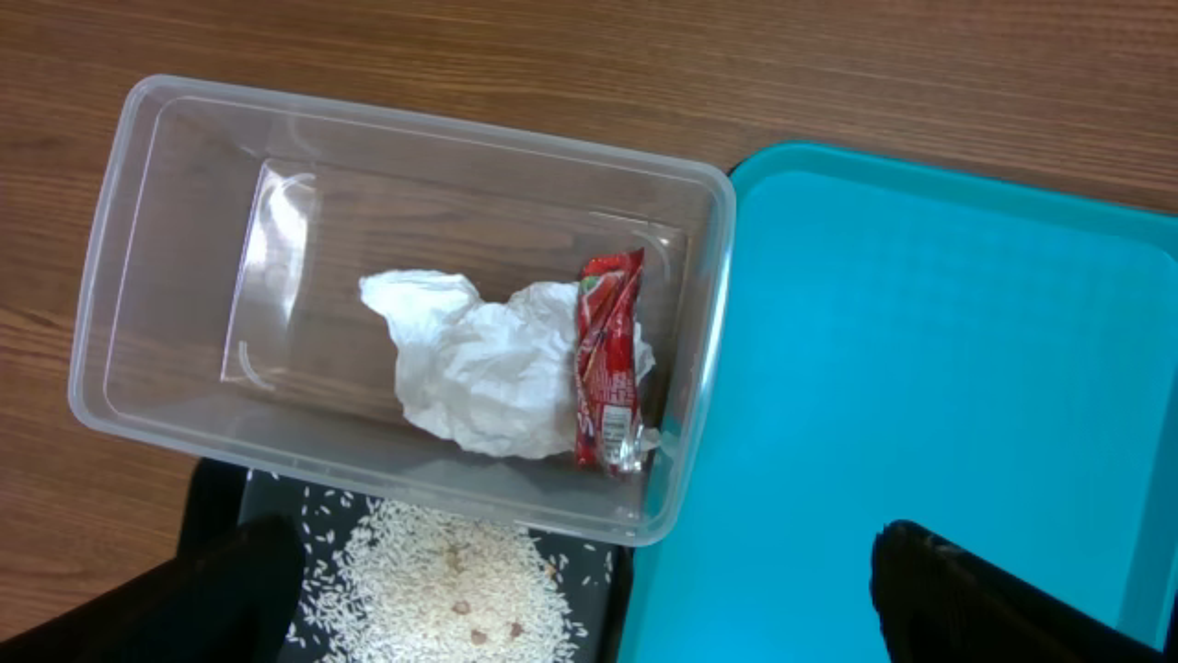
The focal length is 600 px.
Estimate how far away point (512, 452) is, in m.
0.35
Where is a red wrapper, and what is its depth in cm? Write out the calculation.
Position in the image: (612, 275)
Endpoints: (607, 470), (609, 256)
Span in the image = sqrt((609 - 607)**2 + (470 - 256)**2) = 214 px
Actual span ~ 12.7 cm
Depth = focal length * actual span / span in the image = 600 * 12.7 / 214 = 35.6 cm
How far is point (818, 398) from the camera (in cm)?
37.1
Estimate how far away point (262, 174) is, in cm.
39.7
